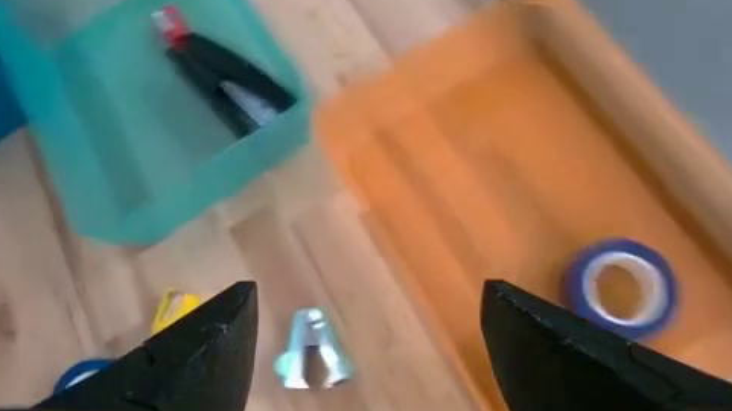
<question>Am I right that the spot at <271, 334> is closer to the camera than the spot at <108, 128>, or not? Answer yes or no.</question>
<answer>yes</answer>
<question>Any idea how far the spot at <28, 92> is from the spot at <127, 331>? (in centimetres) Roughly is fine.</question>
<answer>The distance separating the spot at <28, 92> and the spot at <127, 331> is roughly 21 centimeters.</answer>
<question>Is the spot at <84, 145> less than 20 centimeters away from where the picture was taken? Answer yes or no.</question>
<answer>no</answer>
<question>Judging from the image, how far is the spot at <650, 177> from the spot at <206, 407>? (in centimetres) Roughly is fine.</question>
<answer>The 3D distance between the spot at <650, 177> and the spot at <206, 407> comes to 35 centimeters.</answer>
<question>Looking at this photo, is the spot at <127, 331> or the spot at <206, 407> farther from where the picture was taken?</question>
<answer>Of the spot at <127, 331> and the spot at <206, 407>, the more remote from the camera is the spot at <127, 331>.</answer>
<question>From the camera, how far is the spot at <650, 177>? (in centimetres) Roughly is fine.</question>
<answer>The spot at <650, 177> lies at roughly 35 centimeters from the camera.</answer>
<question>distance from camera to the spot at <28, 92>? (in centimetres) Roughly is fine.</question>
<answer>In camera coordinates, the spot at <28, 92> has a depth of 38 centimeters.</answer>
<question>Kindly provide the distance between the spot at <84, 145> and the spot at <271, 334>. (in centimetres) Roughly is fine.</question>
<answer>distance from the spot at <84, 145> to the spot at <271, 334> is roughly 24 centimeters</answer>
